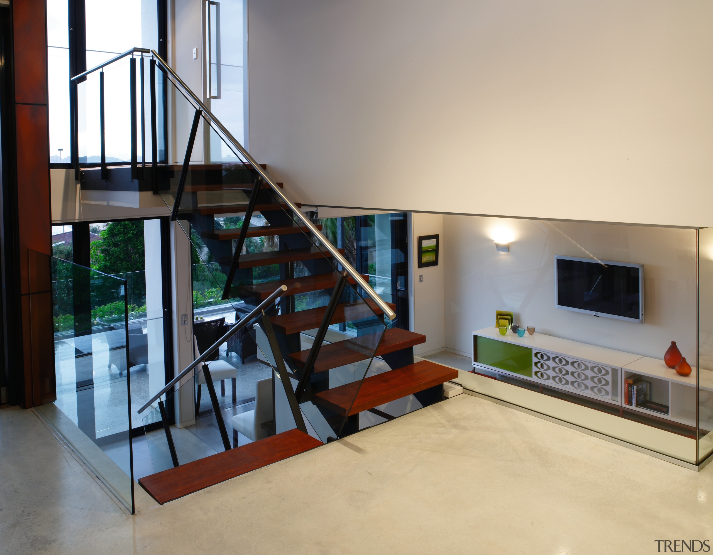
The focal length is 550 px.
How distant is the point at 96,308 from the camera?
3115mm

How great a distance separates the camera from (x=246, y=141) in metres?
5.97

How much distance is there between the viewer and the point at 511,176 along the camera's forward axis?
3.63 m

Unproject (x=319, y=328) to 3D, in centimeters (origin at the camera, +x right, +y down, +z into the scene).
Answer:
(-22, 31, 330)

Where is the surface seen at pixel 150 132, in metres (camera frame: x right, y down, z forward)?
(-1.66, -1.17, 4.40)

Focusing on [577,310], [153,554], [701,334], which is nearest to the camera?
[153,554]

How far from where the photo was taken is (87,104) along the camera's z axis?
505cm

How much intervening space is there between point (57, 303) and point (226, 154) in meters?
1.61

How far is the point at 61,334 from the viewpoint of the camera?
376 centimetres

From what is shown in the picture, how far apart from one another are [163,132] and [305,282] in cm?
199

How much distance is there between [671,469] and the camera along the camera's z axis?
3014mm

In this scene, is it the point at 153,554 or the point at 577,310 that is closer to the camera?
the point at 153,554

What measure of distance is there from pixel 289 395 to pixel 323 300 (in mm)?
736

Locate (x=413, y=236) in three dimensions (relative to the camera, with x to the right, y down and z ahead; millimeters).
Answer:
(480, -344, 4605)

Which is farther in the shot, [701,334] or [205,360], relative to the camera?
[205,360]

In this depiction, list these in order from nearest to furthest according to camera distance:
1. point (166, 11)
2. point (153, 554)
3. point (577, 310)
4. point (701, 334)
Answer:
1. point (153, 554)
2. point (701, 334)
3. point (577, 310)
4. point (166, 11)

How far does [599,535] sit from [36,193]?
4.14m

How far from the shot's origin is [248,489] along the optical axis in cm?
287

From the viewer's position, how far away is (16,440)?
346 centimetres

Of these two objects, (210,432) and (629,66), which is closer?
(629,66)

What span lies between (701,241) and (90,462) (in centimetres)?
357

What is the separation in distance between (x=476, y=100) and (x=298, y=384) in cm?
227

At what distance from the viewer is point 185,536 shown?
97.0 inches
